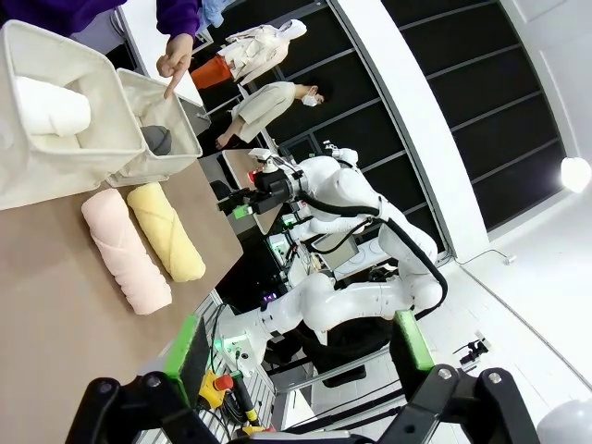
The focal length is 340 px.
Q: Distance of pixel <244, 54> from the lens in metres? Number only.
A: 2.69
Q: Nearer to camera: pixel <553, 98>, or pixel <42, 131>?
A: pixel <42, 131>
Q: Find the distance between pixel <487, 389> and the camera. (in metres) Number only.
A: 0.08
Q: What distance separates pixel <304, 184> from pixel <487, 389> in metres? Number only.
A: 0.77
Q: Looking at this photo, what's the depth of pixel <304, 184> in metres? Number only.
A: 0.83
